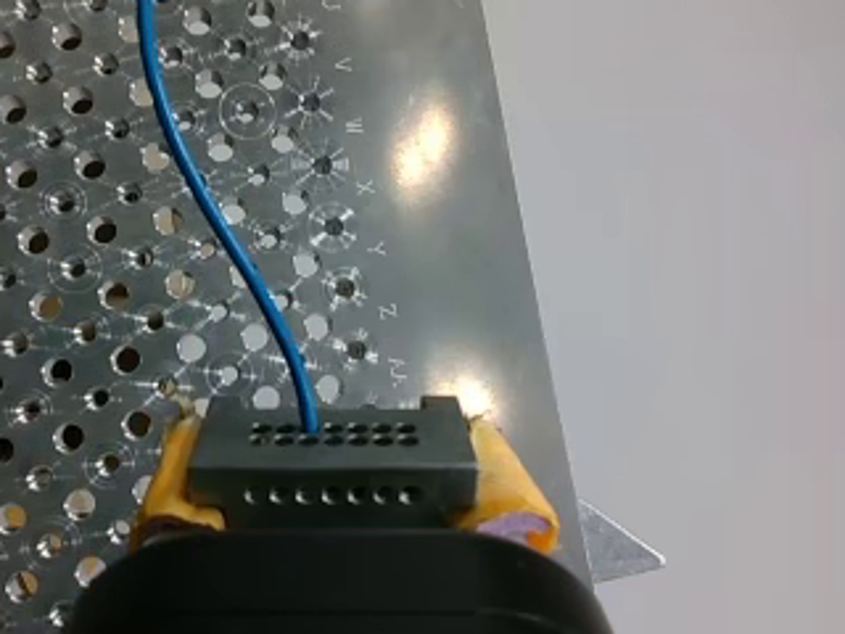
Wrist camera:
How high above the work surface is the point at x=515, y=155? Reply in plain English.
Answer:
It's 0.000 meters up.
